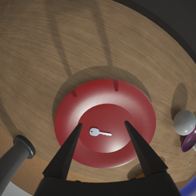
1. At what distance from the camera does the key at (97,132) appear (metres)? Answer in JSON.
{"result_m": 0.206}
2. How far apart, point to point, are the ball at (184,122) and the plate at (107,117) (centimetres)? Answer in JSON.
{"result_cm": 18.5}
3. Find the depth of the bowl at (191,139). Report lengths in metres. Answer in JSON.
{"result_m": 0.218}
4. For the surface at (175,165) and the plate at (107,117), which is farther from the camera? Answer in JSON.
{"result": "surface at (175,165)"}
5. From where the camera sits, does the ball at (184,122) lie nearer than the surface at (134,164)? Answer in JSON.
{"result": true}
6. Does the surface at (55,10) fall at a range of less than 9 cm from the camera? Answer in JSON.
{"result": false}
